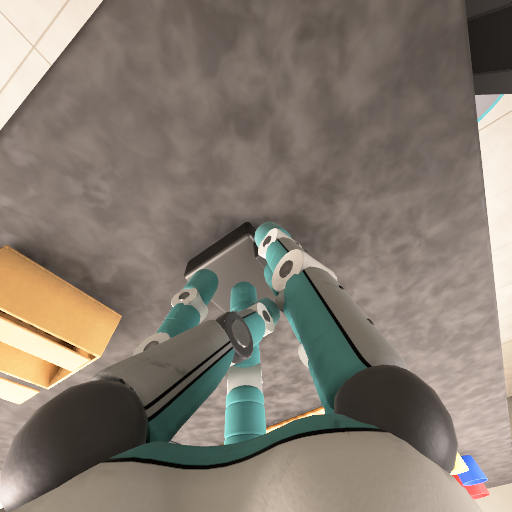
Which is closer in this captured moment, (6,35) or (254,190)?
(254,190)

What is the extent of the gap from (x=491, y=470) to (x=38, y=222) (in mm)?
2610

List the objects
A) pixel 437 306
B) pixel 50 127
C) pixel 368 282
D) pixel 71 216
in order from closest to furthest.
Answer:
pixel 50 127, pixel 71 216, pixel 368 282, pixel 437 306

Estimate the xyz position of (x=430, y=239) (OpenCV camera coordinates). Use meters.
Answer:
(0.329, -0.031, 0.434)

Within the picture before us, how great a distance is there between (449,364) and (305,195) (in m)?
0.739

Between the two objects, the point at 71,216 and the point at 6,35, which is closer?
the point at 71,216

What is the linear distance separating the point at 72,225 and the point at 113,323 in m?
0.203

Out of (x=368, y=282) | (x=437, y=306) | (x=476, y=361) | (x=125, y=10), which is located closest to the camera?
(x=125, y=10)

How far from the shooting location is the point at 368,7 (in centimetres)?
25.4

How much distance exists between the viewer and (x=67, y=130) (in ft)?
0.969

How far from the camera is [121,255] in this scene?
0.403m

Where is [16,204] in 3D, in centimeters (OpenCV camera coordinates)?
(-35.5, -7.6, 34.1)

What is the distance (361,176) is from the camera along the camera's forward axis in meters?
0.358

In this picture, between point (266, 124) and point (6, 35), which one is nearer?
point (266, 124)

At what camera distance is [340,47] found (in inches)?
10.65

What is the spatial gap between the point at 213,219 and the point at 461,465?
168.0 centimetres

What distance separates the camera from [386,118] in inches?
12.43

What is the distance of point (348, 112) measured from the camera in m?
0.308

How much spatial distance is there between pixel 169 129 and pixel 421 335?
72.8 centimetres

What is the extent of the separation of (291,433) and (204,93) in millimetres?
345

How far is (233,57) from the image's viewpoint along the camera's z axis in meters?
0.268

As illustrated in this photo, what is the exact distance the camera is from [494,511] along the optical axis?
220.7cm

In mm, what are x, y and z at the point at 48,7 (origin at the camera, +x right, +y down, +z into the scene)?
(-646, -774, 717)
